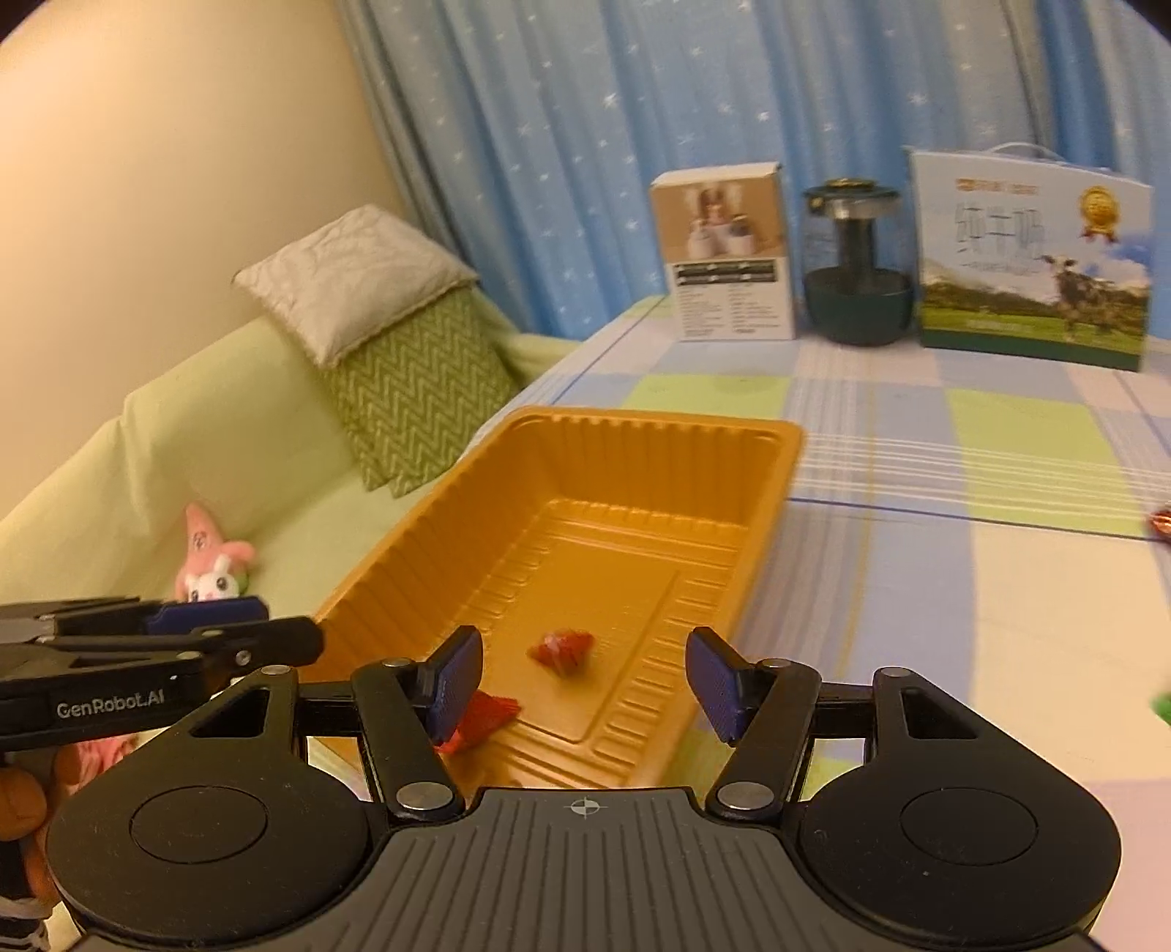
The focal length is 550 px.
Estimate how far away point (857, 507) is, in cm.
32.7
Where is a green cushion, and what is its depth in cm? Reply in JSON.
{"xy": [416, 391], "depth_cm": 113.3}
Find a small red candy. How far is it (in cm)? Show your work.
Location: (563, 649)
Opposite edges: (544, 636), (585, 660)
Span in pixels = √((585 − 544)² + (660 − 636)²) = 48 px
True span ≈ 2.5 cm
Distance = focal length × true span / span in pixels = 550 × 2.5 / 48 = 28.6 cm
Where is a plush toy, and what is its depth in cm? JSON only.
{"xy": [213, 570], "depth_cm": 97.2}
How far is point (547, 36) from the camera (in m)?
0.807
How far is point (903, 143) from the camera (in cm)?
57.1
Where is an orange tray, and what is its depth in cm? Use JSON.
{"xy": [628, 526], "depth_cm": 37.2}
